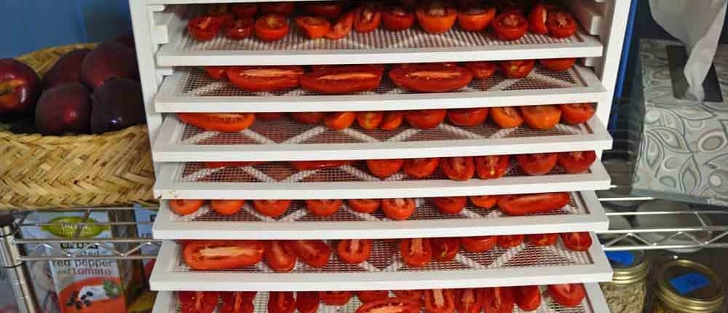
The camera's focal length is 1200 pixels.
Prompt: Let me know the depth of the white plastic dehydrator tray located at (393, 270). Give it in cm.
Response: Maybe 105 centimetres.

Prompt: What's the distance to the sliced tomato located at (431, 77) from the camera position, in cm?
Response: Roughly 100 centimetres.

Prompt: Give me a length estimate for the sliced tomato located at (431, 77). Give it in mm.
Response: About 69 millimetres.

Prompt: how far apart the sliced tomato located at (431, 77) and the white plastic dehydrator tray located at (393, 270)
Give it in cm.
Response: My estimate is 17 centimetres.

